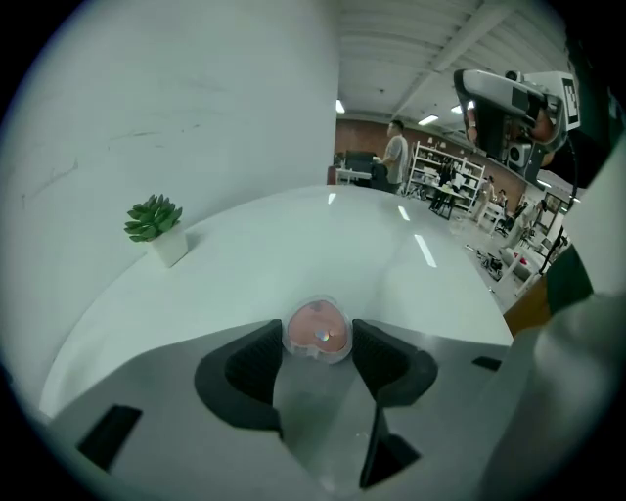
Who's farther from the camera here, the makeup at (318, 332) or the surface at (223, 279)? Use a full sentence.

Of the makeup at (318, 332) and the surface at (223, 279), the more remote from the camera is the surface at (223, 279).

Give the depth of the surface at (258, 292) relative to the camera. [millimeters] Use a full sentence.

From the lens, the surface at (258, 292) is about 133 mm away.

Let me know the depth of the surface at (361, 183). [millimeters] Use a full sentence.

The camera sees the surface at (361, 183) at a depth of 3248 mm.

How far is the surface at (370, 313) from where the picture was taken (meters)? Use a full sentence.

The surface at (370, 313) sits 0.121 m from the camera.

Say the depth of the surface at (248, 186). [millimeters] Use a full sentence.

Seen from the camera, the surface at (248, 186) lies at a depth of 380 mm.

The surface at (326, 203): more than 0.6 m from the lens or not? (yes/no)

No.

